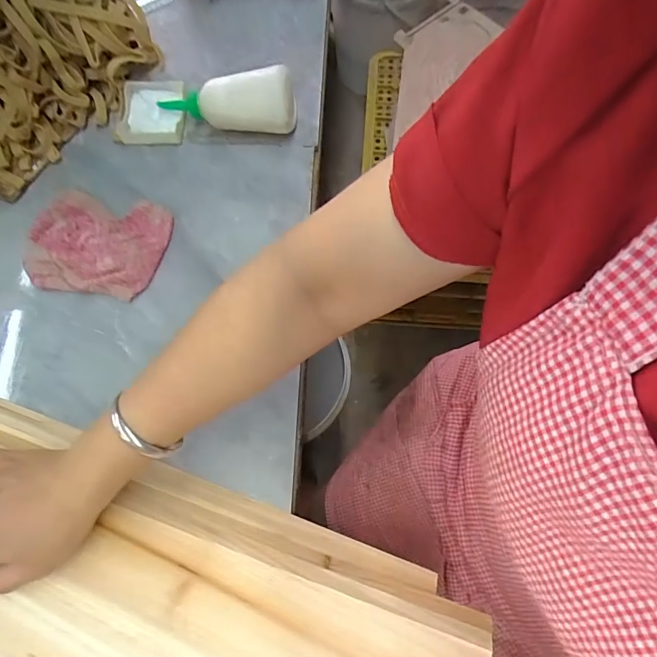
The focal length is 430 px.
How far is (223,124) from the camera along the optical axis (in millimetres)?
481

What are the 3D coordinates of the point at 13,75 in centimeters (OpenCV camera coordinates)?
(-32.9, -26.5, 44.8)

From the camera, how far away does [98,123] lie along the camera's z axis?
49.9 centimetres

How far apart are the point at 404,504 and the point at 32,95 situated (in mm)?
610

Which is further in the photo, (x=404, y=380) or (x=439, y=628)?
(x=404, y=380)

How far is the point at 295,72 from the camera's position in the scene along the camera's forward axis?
51.0 centimetres

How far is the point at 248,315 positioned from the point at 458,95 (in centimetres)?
16.6

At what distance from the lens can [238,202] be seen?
0.455 meters

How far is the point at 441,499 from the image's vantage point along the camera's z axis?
45.4 cm

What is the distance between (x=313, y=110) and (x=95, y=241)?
0.282 meters

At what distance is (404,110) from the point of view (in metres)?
0.552

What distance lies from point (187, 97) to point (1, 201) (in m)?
0.239

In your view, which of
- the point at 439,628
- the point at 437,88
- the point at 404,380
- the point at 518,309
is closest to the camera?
the point at 518,309

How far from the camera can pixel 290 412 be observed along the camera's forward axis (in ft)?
1.317

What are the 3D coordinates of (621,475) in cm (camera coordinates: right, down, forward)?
(10.1, 5.1, 14.7)

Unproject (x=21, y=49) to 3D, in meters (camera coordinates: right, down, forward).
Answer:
(-0.323, -0.294, 0.450)

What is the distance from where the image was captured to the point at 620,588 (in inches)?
6.75

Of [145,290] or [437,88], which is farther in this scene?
[437,88]

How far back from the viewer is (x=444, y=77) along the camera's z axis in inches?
21.69

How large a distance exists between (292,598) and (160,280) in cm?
31.6

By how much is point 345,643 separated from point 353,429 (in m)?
0.766

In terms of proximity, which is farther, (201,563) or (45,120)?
(45,120)

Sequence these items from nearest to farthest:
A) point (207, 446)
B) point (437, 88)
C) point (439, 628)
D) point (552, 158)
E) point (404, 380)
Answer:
point (552, 158)
point (439, 628)
point (207, 446)
point (437, 88)
point (404, 380)
